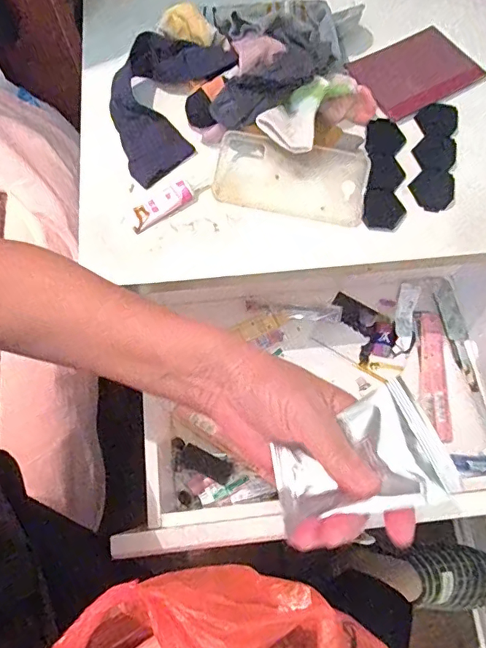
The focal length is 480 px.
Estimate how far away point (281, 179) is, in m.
0.535
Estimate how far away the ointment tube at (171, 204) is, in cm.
52.8
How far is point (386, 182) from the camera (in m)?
0.543
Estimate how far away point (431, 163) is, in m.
0.550
